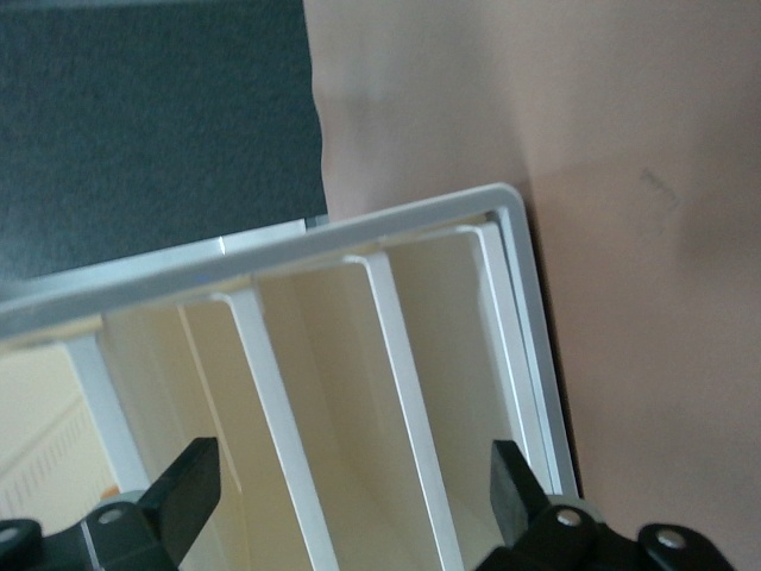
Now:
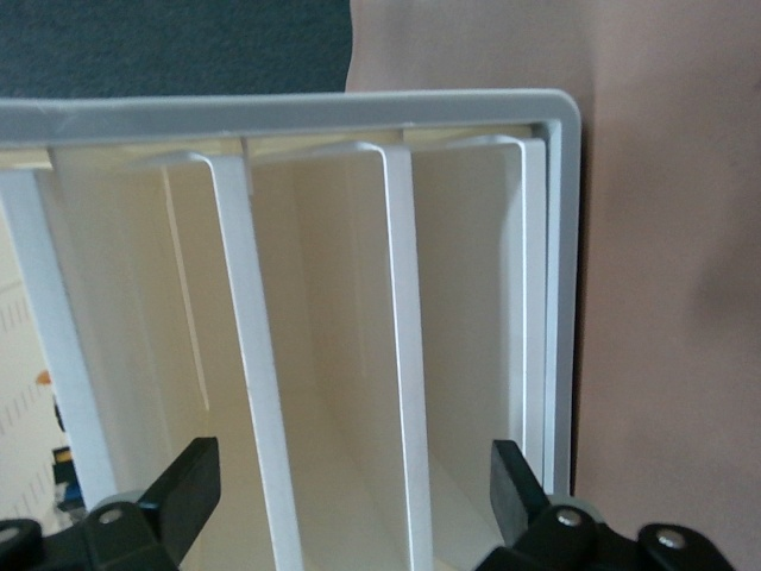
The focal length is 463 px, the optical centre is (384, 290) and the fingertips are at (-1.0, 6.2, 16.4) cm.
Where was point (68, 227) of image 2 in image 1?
[120, 369]
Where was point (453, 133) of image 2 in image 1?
[420, 231]
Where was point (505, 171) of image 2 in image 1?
[470, 249]
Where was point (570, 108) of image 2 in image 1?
[512, 196]
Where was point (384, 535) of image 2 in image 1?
out of view
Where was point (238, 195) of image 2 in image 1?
[254, 318]
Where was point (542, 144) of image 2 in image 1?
[495, 226]
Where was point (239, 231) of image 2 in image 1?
[258, 343]
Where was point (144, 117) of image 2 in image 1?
[173, 279]
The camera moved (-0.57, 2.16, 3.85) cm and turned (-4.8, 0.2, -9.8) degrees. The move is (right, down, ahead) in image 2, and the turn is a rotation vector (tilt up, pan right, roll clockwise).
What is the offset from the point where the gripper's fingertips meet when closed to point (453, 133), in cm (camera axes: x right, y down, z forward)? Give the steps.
Same point in image 1: (420, 231)
Lens distortion: small
With the camera's turn undone = (420, 231) rotated by (4.8, -0.2, 9.8) degrees = (432, 198)
Disparity in y = 198 − 133 = 65 px
Pixels from centre = 198 − 290 = -92 px
Depth = (focal length × move down − pixels from centre × move ahead) ÷ disparity = (463 × 2.16 − (-92) × 3.85) ÷ 65 = (1000.08 − (-354.2)) ÷ 65 = 1354.28 ÷ 65 = 20.8 cm
Right of the camera = (x − centre x) × depth ÷ focal length = (453 − 384) × 20.8 ÷ 463 = 3.1 cm
Down from the camera = (y − centre y) × depth ÷ focal length = (133 − 290) × 20.8 ÷ 463 = -7.1 cm
Offset = (right, down, depth) − fingertips = (3.1, -7.1, 20.8) − (-1.0, 6.2, 16.4) = (4.1, -13.3, 4.4) cm
Would the fingertips close on that exact spot? no
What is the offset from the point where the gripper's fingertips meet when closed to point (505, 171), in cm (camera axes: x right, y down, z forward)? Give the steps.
Same point in image 1: (470, 249)
Lens distortion: small
With the camera's turn undone = (470, 249) rotated by (4.8, -0.2, 9.8) degrees = (478, 225)
Disparity in y = 225 − 171 = 54 px
Pixels from centre = 225 − 290 = -65 px
Depth = (focal length × move down − pixels from centre × move ahead) ÷ disparity = (463 × 2.16 − (-65) × 3.85) ÷ 54 = (1000.08 − (-250.25)) ÷ 54 = 1250.33 ÷ 54 = 23.2 cm
Right of the camera = (x − centre x) × depth ÷ focal length = (505 − 384) × 23.2 ÷ 463 = 6.1 cm
Down from the camera = (y − centre y) × depth ÷ focal length = (171 − 290) × 23.2 ÷ 463 = -6.0 cm
Offset = (right, down, depth) − fingertips = (6.1, -6.0, 23.2) − (-1.0, 6.2, 16.4) = (7.1, -12.2, 6.8) cm
Would the fingertips close on that exact spot? no
